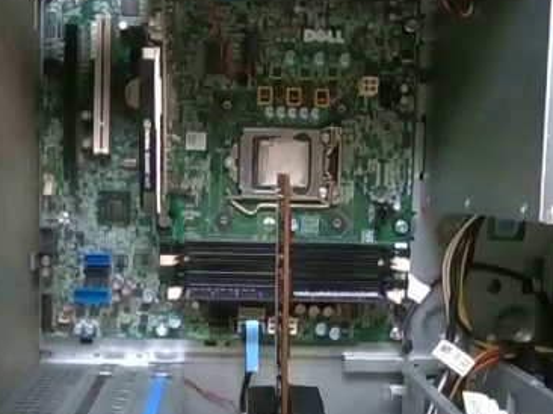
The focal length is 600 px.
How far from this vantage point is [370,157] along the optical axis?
1.320 ft

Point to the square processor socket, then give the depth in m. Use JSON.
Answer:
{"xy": [281, 162], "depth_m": 0.392}

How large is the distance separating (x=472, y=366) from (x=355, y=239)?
0.108 meters

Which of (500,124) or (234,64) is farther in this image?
(234,64)

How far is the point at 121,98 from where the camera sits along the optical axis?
382 mm

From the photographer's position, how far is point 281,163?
39.2 cm

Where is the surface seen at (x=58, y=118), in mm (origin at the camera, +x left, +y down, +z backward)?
(142, -57, -380)

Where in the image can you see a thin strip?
(281, 287)

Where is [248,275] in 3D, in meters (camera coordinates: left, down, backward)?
(0.019, 0.045, -0.390)

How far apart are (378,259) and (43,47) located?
0.258m

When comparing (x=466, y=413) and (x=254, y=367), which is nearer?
(x=466, y=413)

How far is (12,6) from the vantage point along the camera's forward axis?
336 mm

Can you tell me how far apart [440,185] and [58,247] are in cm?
25.0

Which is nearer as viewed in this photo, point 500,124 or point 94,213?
point 500,124

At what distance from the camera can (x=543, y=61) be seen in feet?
0.875

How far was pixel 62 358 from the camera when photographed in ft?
1.288

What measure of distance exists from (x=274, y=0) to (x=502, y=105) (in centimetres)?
16.6

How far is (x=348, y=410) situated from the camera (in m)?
0.425

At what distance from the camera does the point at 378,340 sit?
1.349 ft
